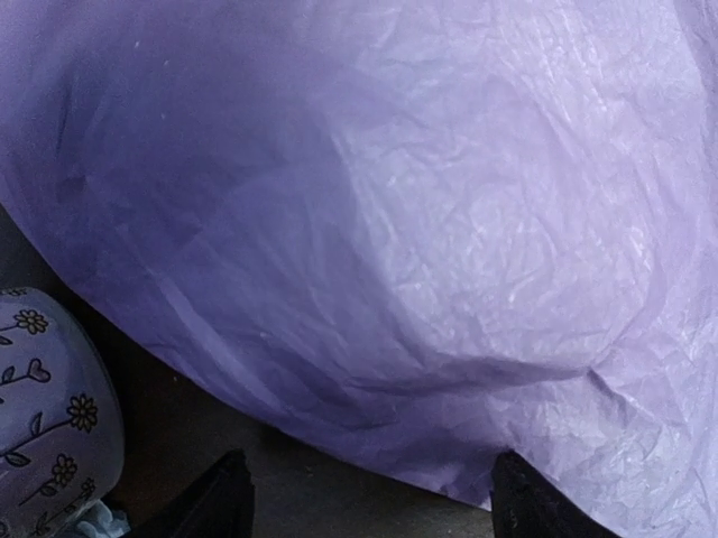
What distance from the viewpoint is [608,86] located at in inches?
2.94

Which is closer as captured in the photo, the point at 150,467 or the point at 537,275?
the point at 537,275

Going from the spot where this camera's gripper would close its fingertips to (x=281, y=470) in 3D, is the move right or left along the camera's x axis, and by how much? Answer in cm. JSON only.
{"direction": "left", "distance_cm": 2.7}

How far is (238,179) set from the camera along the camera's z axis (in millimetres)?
90

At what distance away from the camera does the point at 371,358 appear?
0.088 metres

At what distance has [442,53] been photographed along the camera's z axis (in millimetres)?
81

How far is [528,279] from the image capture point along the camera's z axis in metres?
0.082

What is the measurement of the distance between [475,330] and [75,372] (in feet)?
0.377

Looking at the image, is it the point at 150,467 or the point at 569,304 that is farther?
the point at 150,467

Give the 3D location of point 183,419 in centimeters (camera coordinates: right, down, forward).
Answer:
(-5.9, 4.4, 10.5)

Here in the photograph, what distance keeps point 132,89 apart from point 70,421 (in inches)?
4.01

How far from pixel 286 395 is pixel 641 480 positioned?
0.353ft

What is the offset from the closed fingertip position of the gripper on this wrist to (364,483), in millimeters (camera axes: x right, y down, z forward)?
(-2, 6, 6)

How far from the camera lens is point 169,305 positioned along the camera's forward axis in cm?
9.8

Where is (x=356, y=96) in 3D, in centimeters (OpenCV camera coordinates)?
(-0.3, -4.4, 8.4)

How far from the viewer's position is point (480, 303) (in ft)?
0.275

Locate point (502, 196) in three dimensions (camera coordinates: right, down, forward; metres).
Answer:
(0.031, -0.019, 0.082)

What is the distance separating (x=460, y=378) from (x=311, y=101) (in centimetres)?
7.7

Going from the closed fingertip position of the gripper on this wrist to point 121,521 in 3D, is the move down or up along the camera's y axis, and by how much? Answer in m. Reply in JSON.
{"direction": "down", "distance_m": 0.047}

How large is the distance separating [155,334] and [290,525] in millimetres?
75

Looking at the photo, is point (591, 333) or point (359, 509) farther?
point (359, 509)

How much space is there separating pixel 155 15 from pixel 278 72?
54 millimetres

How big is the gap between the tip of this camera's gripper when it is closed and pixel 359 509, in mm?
19

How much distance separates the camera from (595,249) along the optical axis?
0.079m

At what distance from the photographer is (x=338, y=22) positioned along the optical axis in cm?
8.1
